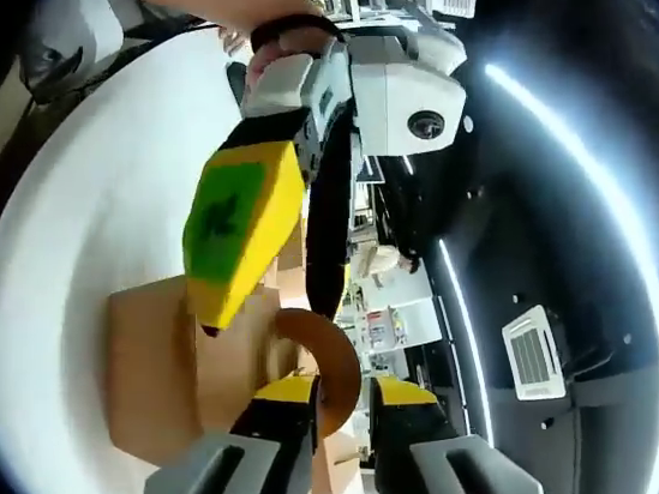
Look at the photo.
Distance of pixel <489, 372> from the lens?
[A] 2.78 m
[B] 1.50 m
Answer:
[A] 2.78 m
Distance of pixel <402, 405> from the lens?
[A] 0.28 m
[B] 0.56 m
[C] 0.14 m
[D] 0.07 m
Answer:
[D] 0.07 m
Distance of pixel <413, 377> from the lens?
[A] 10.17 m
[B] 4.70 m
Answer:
[B] 4.70 m
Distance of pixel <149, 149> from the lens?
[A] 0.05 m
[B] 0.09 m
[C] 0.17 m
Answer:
[C] 0.17 m
